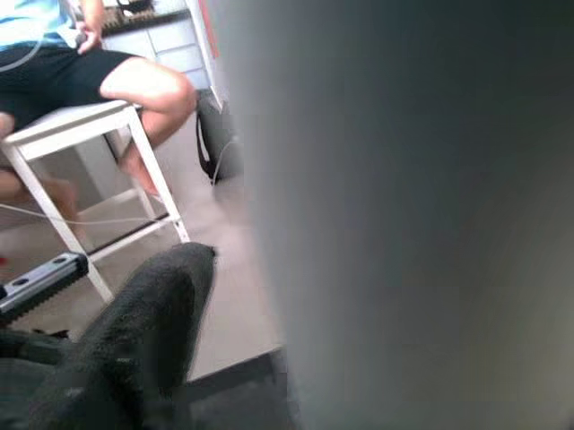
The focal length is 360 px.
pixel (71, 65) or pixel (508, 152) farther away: Pixel (71, 65)
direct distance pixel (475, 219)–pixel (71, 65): 1.185 meters
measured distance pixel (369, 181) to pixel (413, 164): 0.008 meters
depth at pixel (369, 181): 0.067 meters
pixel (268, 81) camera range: 0.065 meters
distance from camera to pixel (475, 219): 0.064 meters
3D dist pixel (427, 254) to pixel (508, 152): 0.023 meters
